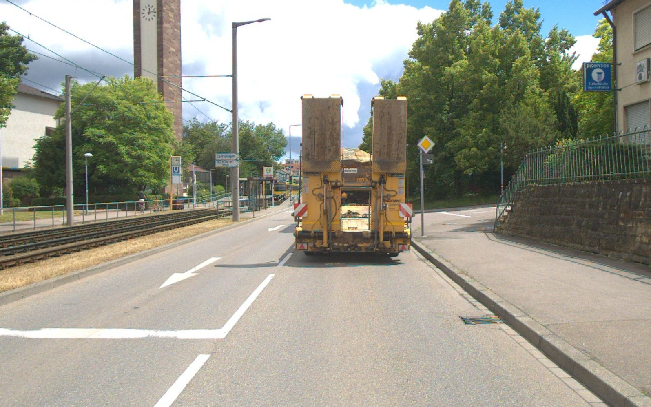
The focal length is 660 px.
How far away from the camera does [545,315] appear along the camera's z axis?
7582 millimetres

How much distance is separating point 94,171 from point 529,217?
1862 inches

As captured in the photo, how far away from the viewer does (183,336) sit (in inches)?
281

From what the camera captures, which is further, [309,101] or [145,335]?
[309,101]

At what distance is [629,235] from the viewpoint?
481 inches

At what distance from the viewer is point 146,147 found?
56.3 meters

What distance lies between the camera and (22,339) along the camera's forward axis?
6951 millimetres

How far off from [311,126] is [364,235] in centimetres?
248

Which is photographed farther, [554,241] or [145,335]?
[554,241]

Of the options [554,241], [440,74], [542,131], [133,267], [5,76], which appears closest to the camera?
[133,267]

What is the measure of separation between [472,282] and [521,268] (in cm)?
169

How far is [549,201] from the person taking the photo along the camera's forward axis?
16792 millimetres

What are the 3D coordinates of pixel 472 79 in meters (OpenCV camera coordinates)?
(9.92, -7.95, 43.94)

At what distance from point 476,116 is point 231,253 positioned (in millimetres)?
30220

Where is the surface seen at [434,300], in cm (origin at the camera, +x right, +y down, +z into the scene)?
(157, 133, 946)

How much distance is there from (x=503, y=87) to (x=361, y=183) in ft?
80.3

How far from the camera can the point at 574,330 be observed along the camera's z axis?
6.70 m

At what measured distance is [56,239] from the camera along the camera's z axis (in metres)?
24.7

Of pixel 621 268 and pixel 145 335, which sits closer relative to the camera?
pixel 145 335

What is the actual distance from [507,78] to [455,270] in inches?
1351

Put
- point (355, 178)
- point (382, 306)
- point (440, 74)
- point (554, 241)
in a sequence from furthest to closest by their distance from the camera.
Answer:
point (440, 74), point (355, 178), point (554, 241), point (382, 306)

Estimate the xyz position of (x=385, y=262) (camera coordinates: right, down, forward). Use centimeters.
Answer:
(132, 126, 1461)

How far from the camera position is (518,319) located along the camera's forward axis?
767cm
